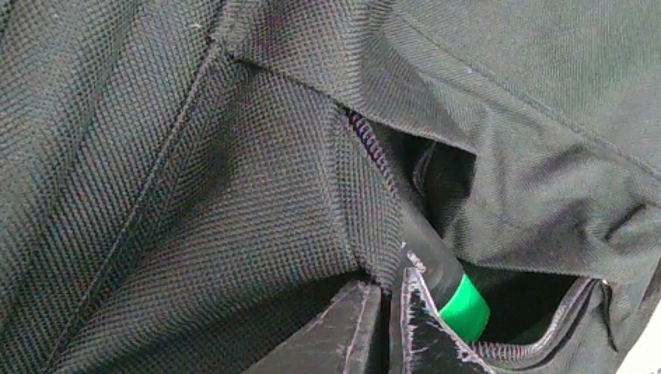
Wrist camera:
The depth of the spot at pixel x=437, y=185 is 22.0 cm.
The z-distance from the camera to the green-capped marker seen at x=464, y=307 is 22.1 cm.
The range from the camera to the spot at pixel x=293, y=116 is 15.2 cm.
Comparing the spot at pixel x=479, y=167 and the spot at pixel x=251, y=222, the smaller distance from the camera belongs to the spot at pixel x=251, y=222.
